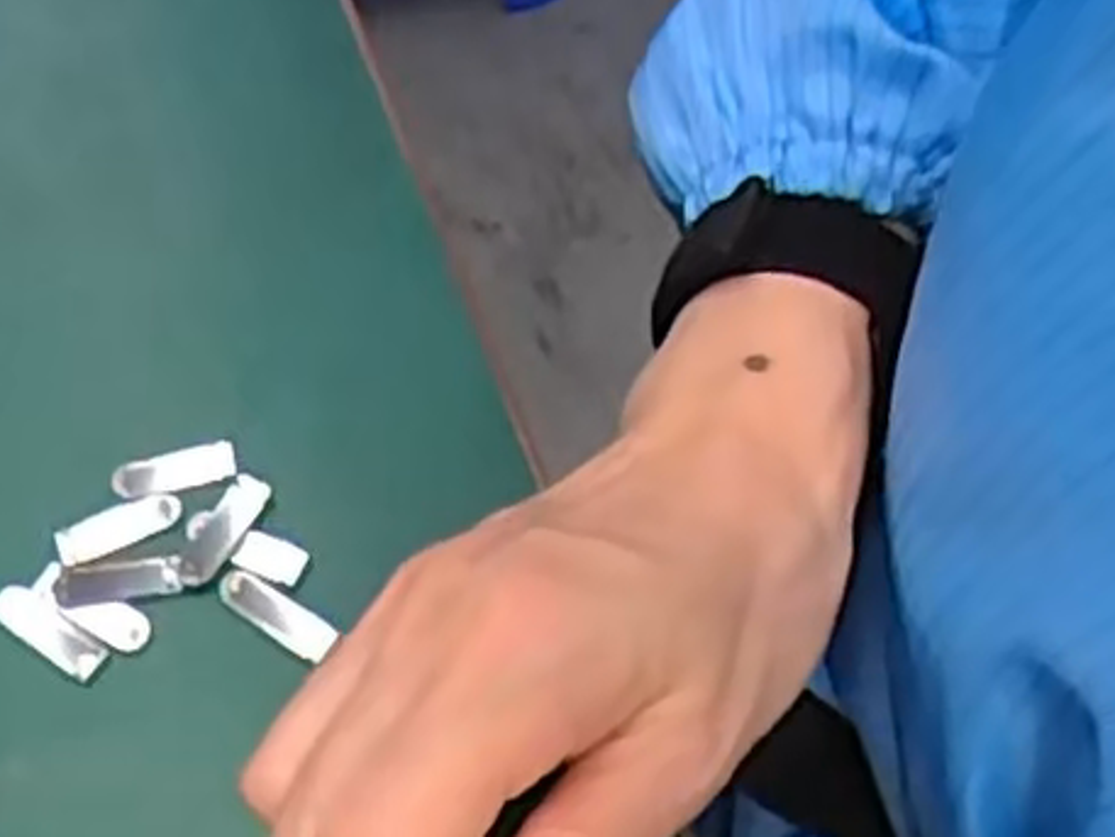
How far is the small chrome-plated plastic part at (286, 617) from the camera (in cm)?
33.3
